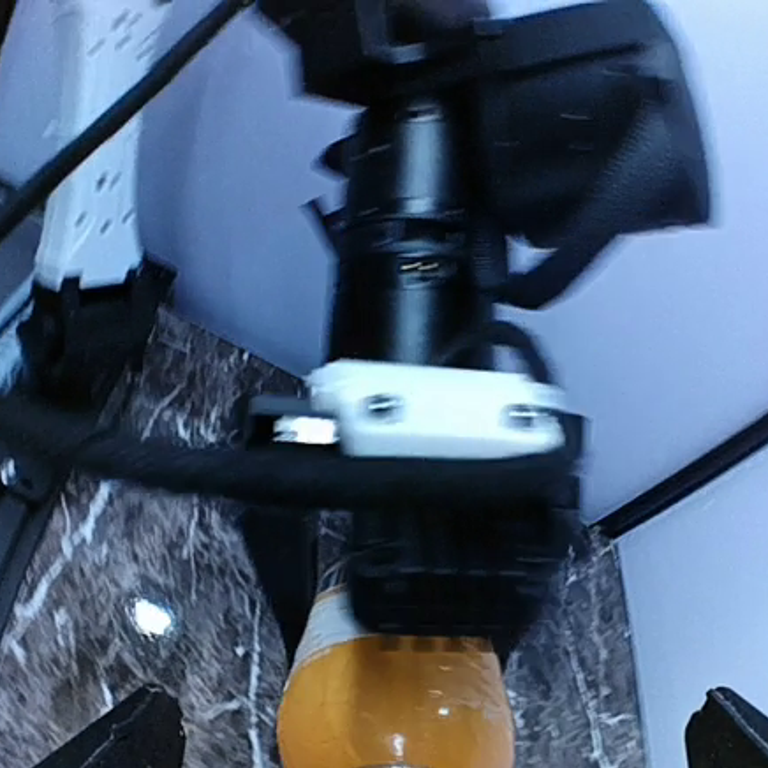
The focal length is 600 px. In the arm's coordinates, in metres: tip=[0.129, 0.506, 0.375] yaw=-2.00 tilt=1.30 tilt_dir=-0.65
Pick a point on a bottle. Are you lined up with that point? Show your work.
Bottle: pixel (397, 714)
Spot straight below the gripper: (334, 761)
Offset right in the picture ≈ 0.010 m
Offset up in the picture ≈ 0.012 m
Picture right, in the arm's axes = (cos(yaw), sin(yaw)) = (cos(-2.00), sin(-2.00)) = (-0.416, -0.909)
Picture up, in the arm's axes = (-sin(yaw), cos(yaw)) = (0.909, -0.416)
Move = offset right · picture right + offset up · picture up = 0.010 · (-0.416, -0.909) + 0.012 · (0.909, -0.416) = (0.007, -0.014) m
New position = tip + move = (0.129, 0.506) + (0.007, -0.014) = (0.136, 0.492) m
Distance to move = √(0.007² + (-0.014)²) = 0.016 m
Lined up (within 0.02 m)? 0.016 < 0.02, so yes
